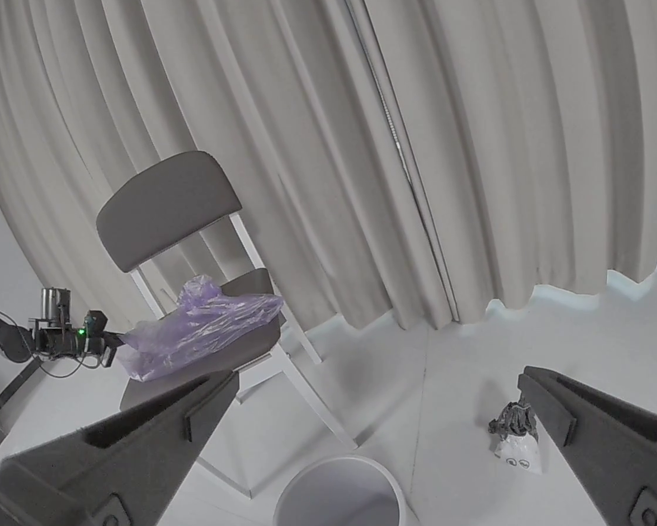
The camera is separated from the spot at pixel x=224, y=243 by 115 cm.
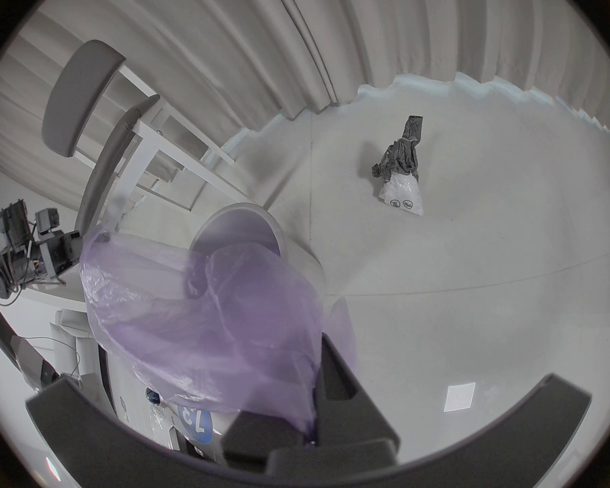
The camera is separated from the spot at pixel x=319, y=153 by 54 cm.
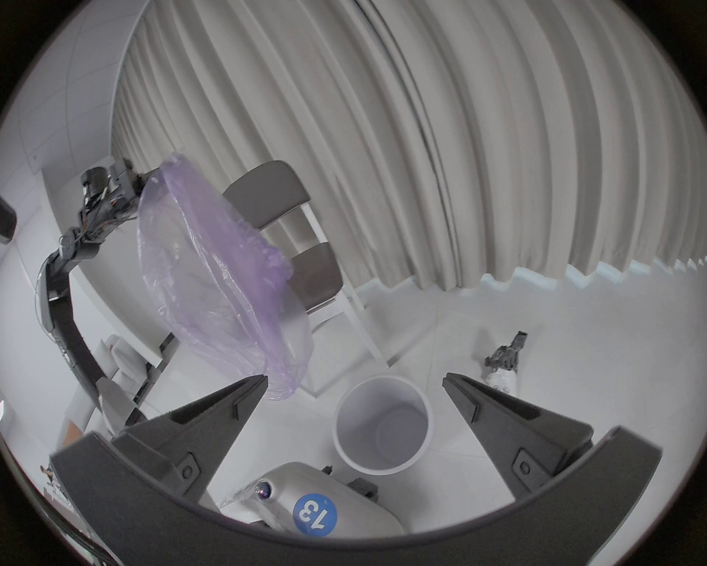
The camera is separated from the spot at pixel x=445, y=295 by 84 cm.
